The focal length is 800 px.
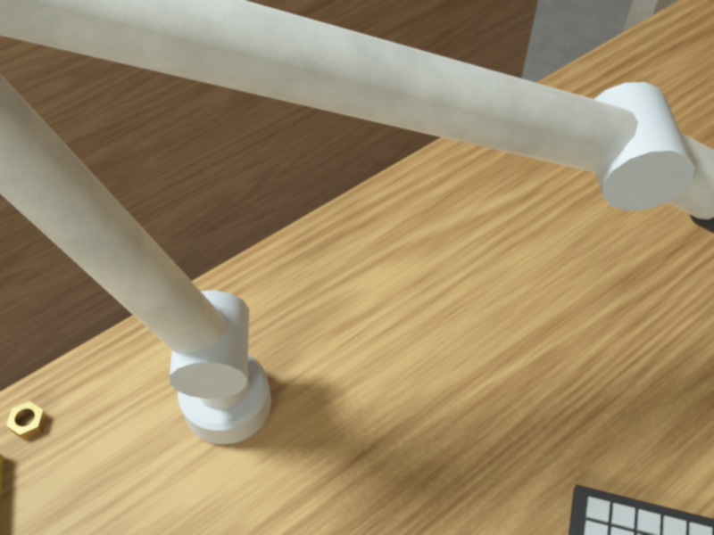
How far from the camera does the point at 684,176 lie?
1.625 ft

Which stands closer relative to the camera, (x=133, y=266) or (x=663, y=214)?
(x=133, y=266)

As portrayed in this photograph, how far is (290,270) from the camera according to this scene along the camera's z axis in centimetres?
76.0

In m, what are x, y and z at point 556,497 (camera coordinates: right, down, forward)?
(0.158, 0.183, 0.630)

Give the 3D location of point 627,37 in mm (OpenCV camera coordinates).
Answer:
(328, -279, 965)

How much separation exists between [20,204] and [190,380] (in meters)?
0.197

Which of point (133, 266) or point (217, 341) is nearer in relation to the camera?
point (133, 266)

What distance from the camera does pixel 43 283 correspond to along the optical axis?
1.067 m

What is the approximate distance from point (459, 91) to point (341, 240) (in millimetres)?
364

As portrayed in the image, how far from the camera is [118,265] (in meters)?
0.477

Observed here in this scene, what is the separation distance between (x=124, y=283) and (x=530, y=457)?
358 mm

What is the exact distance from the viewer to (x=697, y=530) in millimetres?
598

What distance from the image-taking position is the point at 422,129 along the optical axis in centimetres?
44.4

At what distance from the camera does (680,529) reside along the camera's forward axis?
0.599 m

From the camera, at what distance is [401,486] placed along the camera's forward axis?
63.6 cm

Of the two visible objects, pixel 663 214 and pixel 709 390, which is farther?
pixel 663 214

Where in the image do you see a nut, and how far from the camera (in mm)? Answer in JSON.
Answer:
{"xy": [21, 415], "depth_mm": 664}

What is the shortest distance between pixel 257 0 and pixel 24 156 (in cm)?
63.4
